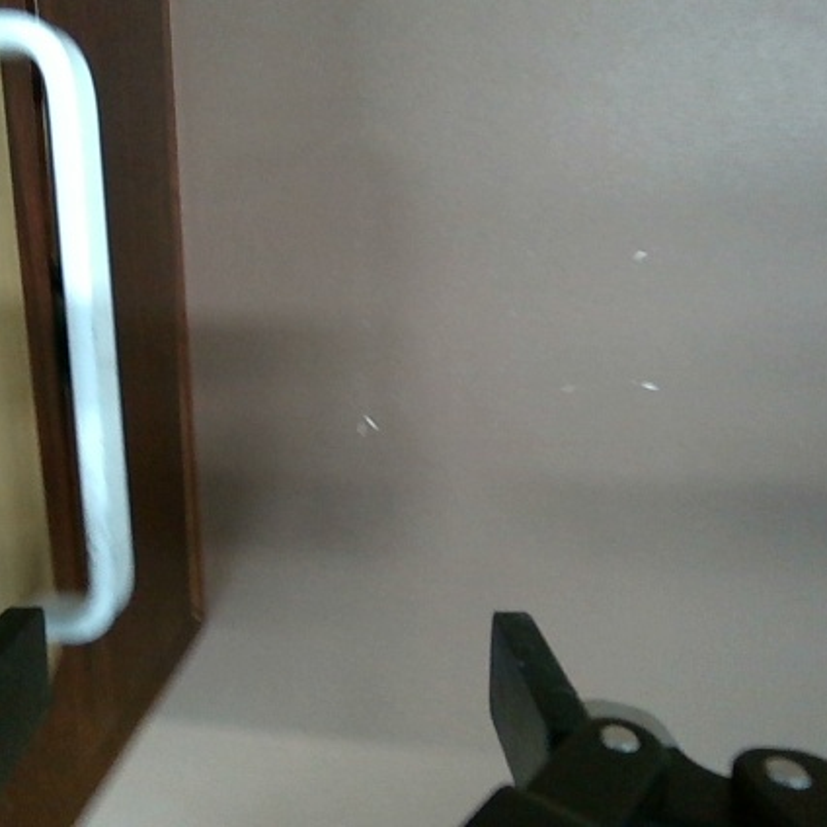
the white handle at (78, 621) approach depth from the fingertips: 3.9 cm
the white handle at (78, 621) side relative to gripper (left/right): left
